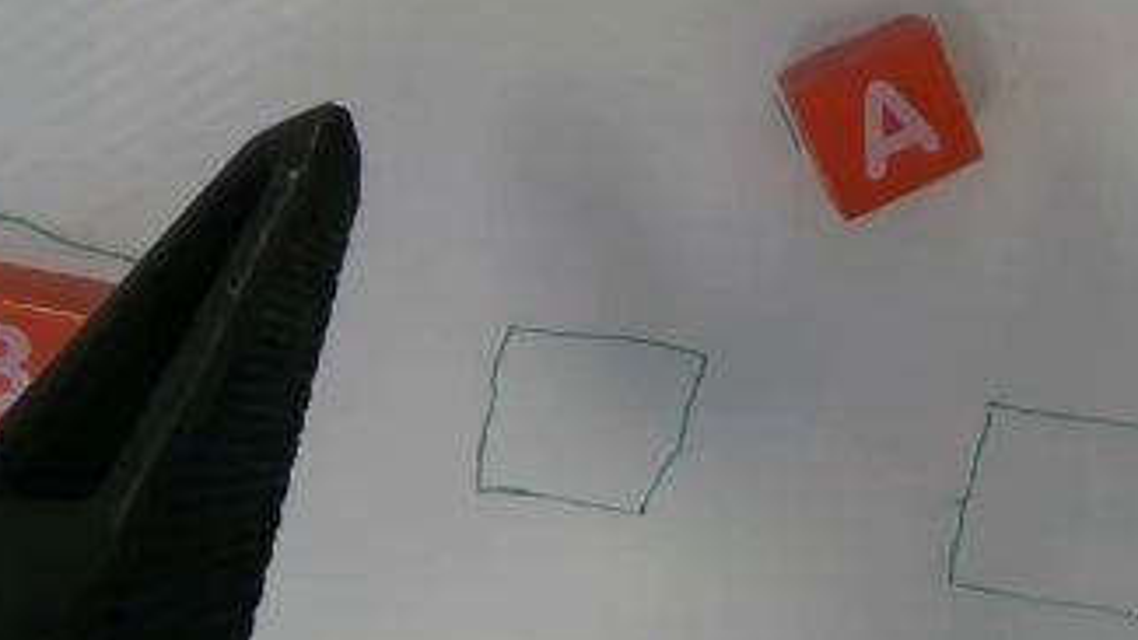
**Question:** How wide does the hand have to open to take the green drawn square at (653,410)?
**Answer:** roughly 41 millimeters

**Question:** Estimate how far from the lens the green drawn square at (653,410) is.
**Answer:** roughly 241 millimeters

